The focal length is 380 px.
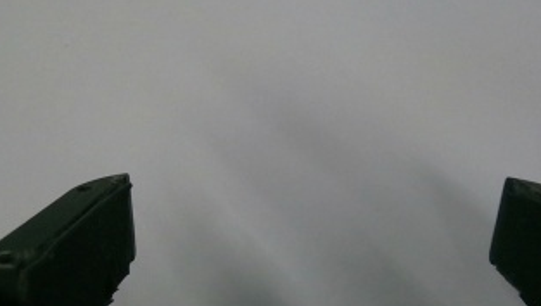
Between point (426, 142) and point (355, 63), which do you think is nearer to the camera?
point (426, 142)

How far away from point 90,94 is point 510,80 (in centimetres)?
18.5

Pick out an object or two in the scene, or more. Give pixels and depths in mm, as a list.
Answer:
- bare white bench (280, 89): 165 mm

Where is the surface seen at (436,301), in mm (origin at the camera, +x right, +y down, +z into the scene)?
(53, 47, 117)

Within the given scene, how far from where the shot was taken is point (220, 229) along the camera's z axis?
0.13 metres

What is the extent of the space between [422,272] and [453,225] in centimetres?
2.1

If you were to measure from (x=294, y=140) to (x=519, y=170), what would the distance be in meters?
0.09

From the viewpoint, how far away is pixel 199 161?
0.487 feet

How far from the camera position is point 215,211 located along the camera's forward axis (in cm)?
13.7

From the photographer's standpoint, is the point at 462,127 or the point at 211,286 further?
the point at 462,127

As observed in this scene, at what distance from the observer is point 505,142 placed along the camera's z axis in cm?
14.5

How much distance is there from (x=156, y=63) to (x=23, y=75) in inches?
2.51

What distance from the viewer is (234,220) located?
0.444 ft

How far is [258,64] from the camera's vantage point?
17.3 centimetres

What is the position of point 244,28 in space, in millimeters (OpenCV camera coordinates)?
(-13, -61, 185)

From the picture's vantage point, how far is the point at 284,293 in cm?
12.2

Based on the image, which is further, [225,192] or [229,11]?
[229,11]

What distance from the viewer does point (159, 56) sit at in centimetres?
17.9
